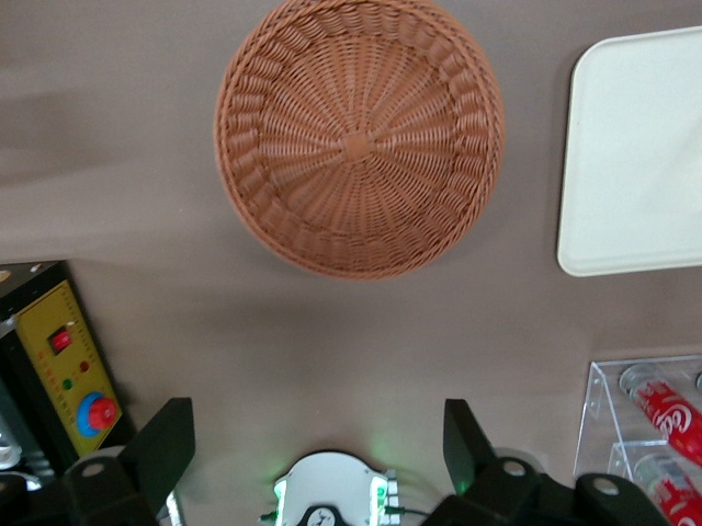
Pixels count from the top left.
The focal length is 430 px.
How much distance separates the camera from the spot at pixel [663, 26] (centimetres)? 42.4 centimetres
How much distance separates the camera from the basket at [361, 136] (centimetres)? 46.3 centimetres
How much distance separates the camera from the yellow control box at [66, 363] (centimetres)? 53.1 centimetres
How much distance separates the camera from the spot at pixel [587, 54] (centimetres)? 43.2 centimetres
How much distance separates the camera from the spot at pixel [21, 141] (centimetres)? 49.1 centimetres
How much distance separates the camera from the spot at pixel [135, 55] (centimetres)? 44.9 centimetres
